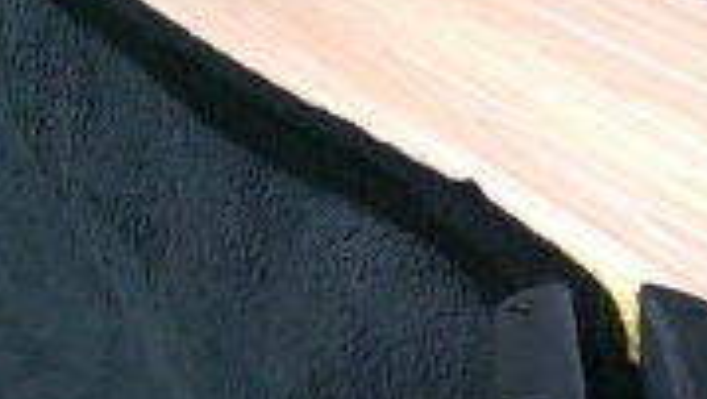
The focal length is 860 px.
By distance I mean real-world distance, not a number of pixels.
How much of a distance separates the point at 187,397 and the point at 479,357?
153 mm

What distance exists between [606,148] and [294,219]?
0.235 metres

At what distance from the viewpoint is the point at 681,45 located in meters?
0.440

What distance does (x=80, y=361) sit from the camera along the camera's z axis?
11.63 inches

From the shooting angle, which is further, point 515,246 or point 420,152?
point 420,152

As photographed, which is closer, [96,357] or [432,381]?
[432,381]

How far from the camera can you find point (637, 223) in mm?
341

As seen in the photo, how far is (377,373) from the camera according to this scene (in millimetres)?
165

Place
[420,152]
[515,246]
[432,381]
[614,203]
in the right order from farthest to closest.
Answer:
[420,152]
[614,203]
[432,381]
[515,246]

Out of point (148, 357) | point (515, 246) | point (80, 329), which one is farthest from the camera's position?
point (80, 329)

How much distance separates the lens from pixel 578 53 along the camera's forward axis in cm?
44.1

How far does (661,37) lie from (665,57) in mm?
20

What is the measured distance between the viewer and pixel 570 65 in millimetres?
433

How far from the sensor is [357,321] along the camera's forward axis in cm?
16.7

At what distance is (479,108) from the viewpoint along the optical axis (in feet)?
1.340

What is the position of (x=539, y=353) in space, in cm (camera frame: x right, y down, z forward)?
(1.8, 1.5, 8.2)

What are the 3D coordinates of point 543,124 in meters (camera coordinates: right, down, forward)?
(0.089, -0.035, 0.396)

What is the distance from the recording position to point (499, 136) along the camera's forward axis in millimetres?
392

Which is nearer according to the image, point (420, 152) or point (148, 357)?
point (148, 357)

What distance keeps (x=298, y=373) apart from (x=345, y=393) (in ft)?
0.066

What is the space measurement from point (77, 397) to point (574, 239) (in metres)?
0.189

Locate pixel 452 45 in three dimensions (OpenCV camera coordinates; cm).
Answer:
(5.2, -7.9, 45.2)

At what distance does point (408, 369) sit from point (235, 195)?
7.0 cm
